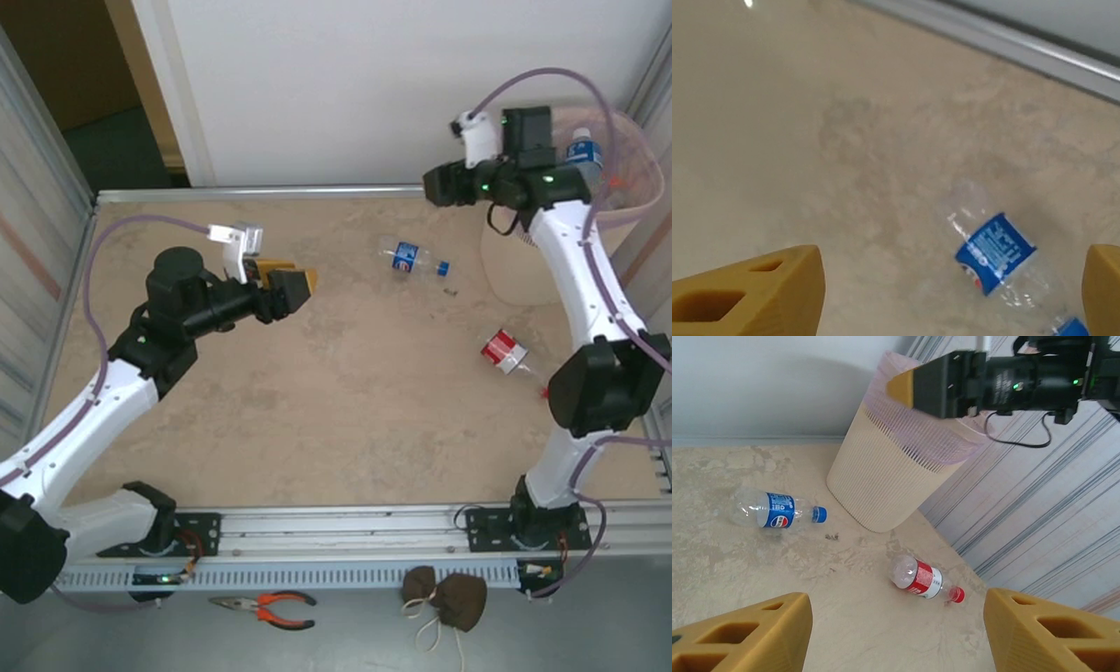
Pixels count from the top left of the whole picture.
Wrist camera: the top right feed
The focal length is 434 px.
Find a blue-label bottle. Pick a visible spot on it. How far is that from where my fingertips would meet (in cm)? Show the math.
Where the fingertips would meet: at (953, 265), depth ≈ 9.4 cm
Blue-label bottle: at (1008, 260), depth ≈ 33.2 cm
Ahead = object depth − fingertip depth = 33.2 − 9.4 = 23.8 cm
Right of the fingertips ≈ 4.4 cm
Down from the fingertips ≈ 8.3 cm
Total distance = √(ahead² + right² + down²) = √(23.8² + 4.4² + 8.3²) = 25.6 cm
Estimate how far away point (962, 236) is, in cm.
35.4
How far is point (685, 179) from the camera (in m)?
0.470
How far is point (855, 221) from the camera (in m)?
0.423
